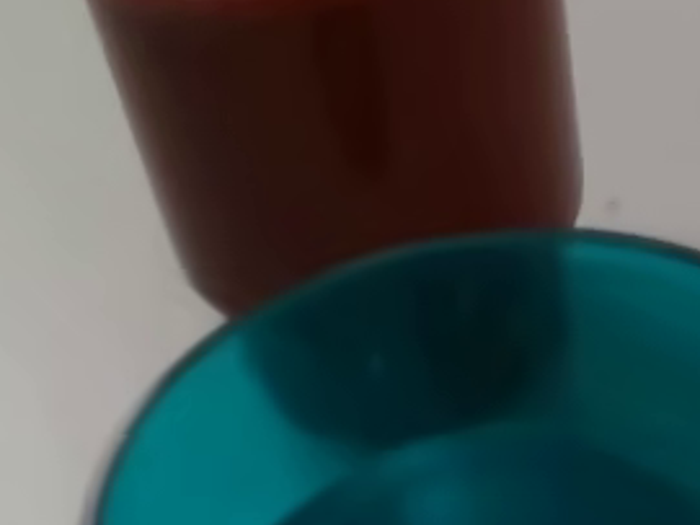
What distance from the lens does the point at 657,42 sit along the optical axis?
0.366 metres

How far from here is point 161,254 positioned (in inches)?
13.57

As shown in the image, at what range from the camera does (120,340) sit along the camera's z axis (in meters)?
0.325

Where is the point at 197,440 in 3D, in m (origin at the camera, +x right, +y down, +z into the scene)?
(-0.015, 0.018, 0.156)

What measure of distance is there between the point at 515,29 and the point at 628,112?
3.97 inches

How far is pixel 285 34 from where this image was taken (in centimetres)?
23.8

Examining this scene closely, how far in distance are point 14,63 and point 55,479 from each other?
159 millimetres

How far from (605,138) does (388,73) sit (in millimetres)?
112

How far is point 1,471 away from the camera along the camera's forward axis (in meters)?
0.301

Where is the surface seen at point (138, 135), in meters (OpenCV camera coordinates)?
(-0.036, -0.022, 0.277)

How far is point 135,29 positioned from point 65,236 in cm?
11.7

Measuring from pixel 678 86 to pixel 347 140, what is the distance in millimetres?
128

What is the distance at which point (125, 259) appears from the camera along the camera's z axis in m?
0.346

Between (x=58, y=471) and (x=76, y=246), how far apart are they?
0.228 ft

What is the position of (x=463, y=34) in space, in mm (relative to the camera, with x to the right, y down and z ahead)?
(18, -35, 245)

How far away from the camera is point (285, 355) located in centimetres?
16.1

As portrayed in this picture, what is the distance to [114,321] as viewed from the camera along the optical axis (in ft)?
1.082

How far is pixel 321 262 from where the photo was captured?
264 mm
